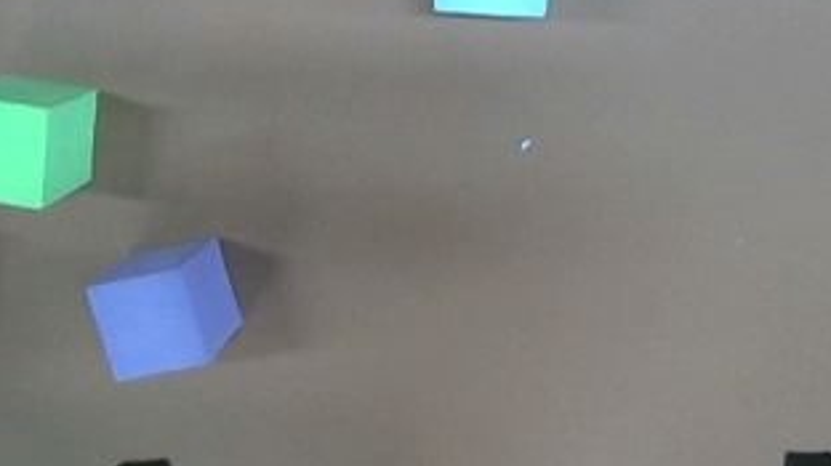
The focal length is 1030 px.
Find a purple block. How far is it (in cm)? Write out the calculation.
Location: (166, 312)
Edges: (98, 331), (233, 290)
Span in pixels = √((233 - 98)² + (331 - 290)²) = 141 px
Real span ≈ 8.0 cm
Depth = focal length · real span / span in pixels = 1030 · 8.0 / 141 = 58.4 cm
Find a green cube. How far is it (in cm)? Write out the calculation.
Location: (19, 134)
Edges: (13, 204), (23, 77)
Span in pixels = √((23 - 13)² + (204 - 77)²) = 127 px
Real span ≈ 7.7 cm
Depth = focal length · real span / span in pixels = 1030 · 7.7 / 127 = 62.4 cm
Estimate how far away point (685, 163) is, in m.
0.632
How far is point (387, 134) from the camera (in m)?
0.634
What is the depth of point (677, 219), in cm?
63.8
